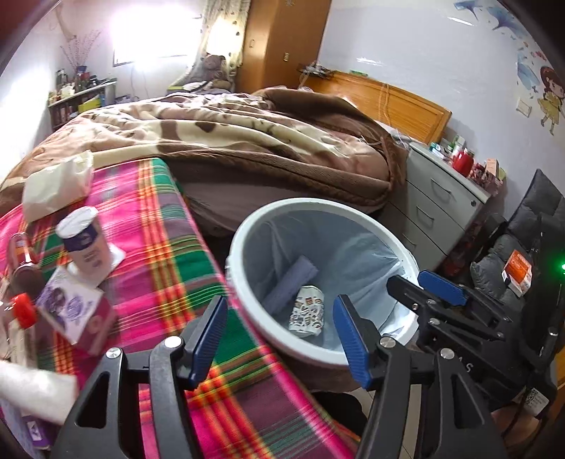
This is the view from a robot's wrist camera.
Q1. Find the distance between the white trash bin @ column 318, row 203 and the camera.
A1. 31.8 centimetres

Q2. Report the depth value at the purple roll @ column 290, row 281.
A2. 35.4 centimetres

Q3. Distance of the patterned paper cup @ column 307, row 311 relative to the purple roll @ column 290, row 281?
A3. 5.6 centimetres

Q4. Estimate the extra distance from the camera to the brown blanket @ column 246, row 140 compared with the patterned paper cup @ column 307, row 311.
A4. 25.8 centimetres

Q5. I need the actual distance from the grey drawer cabinet @ column 433, row 212 to the brown blanket @ column 246, row 140, not the on-screen one.
A5. 75.0 centimetres

